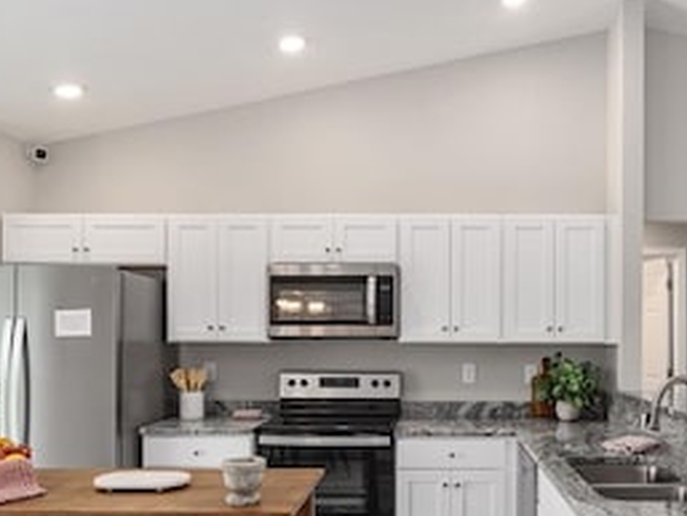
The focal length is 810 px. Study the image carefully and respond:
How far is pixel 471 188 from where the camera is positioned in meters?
5.11

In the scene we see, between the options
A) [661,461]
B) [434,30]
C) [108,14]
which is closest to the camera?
[661,461]

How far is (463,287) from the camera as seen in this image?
4.70 meters

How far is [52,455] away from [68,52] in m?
2.02

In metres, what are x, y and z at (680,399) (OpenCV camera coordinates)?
(1.94, 0.81, 4.45)

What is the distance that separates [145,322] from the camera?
4.70m

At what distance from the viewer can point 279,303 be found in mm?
4736

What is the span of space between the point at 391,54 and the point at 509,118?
2.79ft

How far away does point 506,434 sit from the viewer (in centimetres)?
431

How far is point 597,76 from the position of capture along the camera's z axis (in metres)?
5.10

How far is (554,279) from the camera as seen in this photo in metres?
4.64

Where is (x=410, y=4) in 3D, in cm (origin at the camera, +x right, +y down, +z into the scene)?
(36, -126, 419)

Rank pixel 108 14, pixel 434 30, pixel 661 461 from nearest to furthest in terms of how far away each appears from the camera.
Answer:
pixel 661 461 → pixel 108 14 → pixel 434 30

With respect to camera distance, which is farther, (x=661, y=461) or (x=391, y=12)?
(x=391, y=12)

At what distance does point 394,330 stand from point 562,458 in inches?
60.0

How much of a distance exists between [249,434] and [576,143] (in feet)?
8.74

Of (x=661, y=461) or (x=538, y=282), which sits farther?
(x=538, y=282)

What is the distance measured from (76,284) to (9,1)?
145cm

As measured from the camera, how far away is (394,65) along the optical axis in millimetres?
5086

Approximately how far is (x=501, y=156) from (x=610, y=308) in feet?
3.94

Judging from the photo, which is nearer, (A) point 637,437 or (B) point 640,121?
(A) point 637,437

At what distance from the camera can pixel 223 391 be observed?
517 centimetres

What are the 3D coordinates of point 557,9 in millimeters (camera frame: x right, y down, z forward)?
(1216, -1382, 4591)
